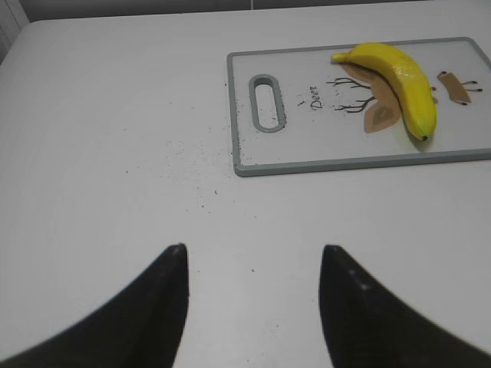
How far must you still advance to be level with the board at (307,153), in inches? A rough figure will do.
12in.
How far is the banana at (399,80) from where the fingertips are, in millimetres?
402mm.
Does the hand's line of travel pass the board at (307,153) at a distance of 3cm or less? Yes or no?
No.
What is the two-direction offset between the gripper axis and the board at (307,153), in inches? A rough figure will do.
Right 3in; down 2in.
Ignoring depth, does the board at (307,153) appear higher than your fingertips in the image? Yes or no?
Yes.
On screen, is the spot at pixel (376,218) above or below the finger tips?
Above.
